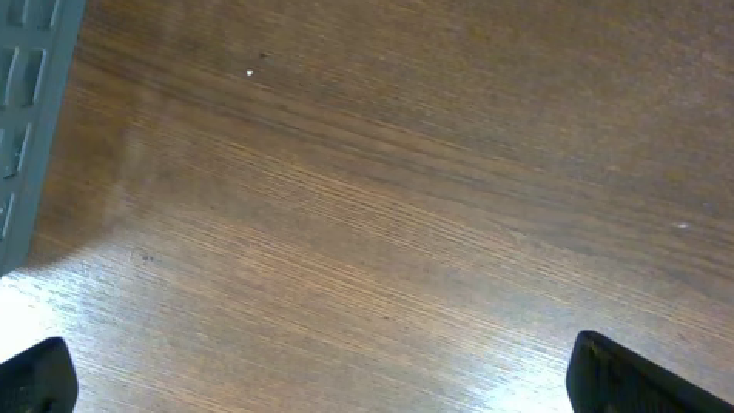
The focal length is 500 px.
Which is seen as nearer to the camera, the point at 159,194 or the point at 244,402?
the point at 159,194

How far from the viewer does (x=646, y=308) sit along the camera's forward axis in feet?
0.964

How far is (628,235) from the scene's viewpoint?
0.284m

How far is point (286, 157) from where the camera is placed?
27.6 centimetres

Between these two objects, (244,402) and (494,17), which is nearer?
(494,17)

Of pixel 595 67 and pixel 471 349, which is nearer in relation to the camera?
pixel 595 67

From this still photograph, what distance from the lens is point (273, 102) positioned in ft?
0.885

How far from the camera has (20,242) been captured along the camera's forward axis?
0.275 m

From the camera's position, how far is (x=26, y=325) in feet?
0.985

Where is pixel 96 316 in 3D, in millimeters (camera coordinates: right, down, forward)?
(-168, 68, 299)

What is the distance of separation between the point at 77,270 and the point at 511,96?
0.889 feet

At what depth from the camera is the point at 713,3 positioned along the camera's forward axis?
0.258 m

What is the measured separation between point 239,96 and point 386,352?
171mm

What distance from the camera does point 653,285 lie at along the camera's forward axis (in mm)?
291

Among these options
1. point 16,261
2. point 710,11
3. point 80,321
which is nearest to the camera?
point 710,11

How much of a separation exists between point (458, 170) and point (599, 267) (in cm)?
9.5

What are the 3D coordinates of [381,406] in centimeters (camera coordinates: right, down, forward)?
(0.8, 12.1, 30.9)

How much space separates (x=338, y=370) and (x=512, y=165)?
0.157 meters

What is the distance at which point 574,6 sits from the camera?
25.8 centimetres

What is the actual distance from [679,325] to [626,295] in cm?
3.5

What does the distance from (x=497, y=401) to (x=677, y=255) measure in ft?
0.426

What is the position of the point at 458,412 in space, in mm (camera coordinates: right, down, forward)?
(54, 123, 310)

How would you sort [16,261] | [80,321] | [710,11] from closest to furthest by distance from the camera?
[710,11], [16,261], [80,321]
